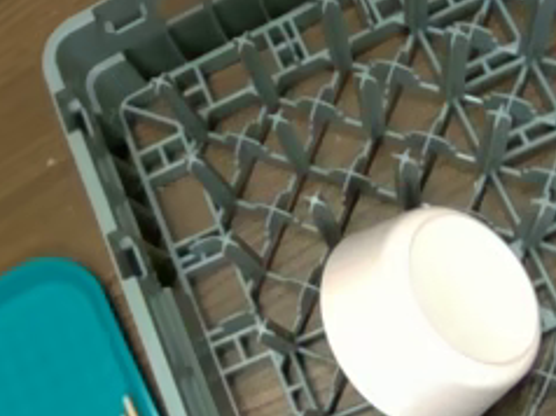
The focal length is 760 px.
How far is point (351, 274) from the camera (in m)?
0.38
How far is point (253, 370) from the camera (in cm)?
48.7
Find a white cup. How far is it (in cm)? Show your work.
Pixel: (428, 290)
Endpoints: (384, 222), (480, 414)
Size in the image = √((480 − 384)² + (414 − 222)²) = 215 px
Physical size ≈ 10.7 cm
Depth = focal length × physical size / size in the image = 760 × 10.7 / 215 = 37.8 cm
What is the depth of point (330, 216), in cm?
47.0
